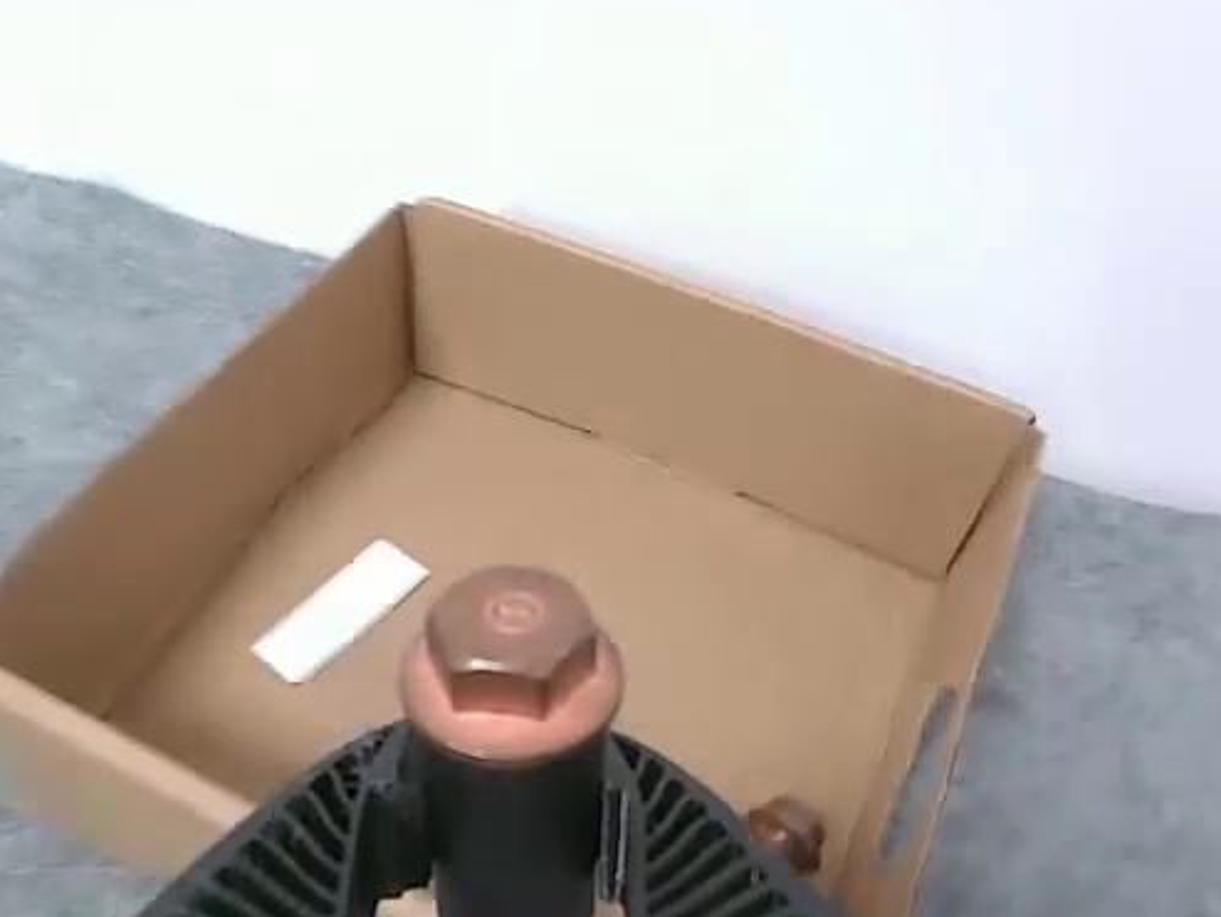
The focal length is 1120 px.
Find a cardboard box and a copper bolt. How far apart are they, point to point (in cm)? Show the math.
Cardboard box: at (779, 507), depth: about 34.7 cm
Copper bolt: at (784, 824), depth: about 26.8 cm
Offset in the image plane: about 8.0 cm
Depth offset = 34.7 - 26.8 = 7.9 cm
Straight-line distance = sqrt(offset in the image plane^2 + depth offset^2) = sqrt(8.0^2 + 7.9^2) = 11.2 cm
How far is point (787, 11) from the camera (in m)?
0.30
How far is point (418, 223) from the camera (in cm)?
33.5
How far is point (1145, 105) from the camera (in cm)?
28.6
